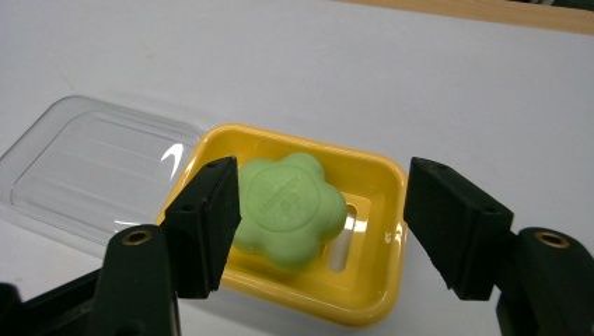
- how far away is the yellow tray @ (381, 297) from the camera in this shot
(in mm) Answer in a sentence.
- The distance from the camera to the yellow tray @ (381, 297) is 142 mm.
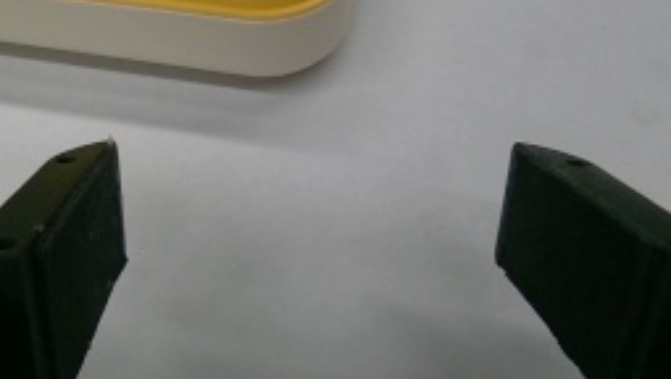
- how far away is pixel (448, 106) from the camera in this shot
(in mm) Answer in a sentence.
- The distance from the camera to pixel (448, 106) is 156 mm.
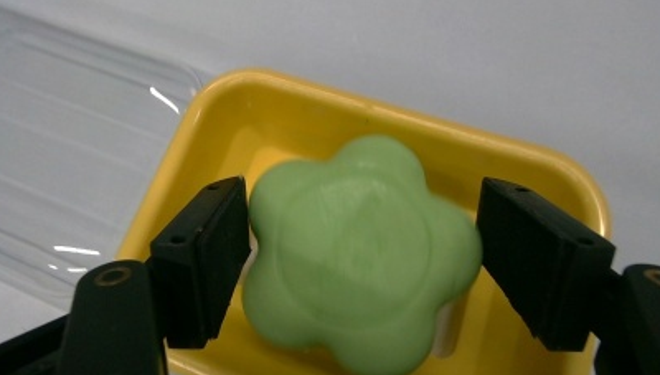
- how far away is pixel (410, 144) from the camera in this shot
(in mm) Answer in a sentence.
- The distance from the camera to pixel (410, 144) is 114 mm.
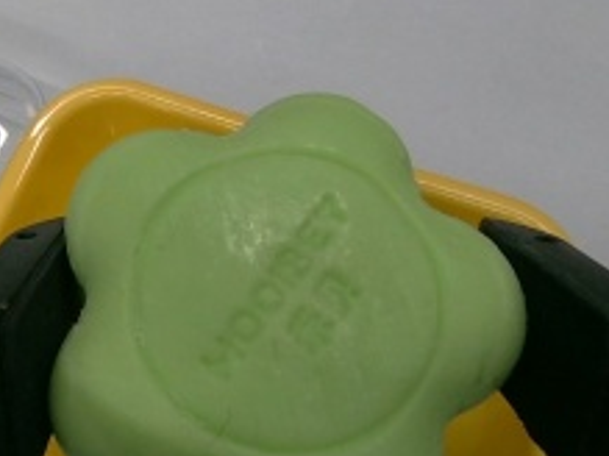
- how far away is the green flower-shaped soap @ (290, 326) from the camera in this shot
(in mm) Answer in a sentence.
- The distance from the camera to the green flower-shaped soap @ (290, 326) is 68 mm.
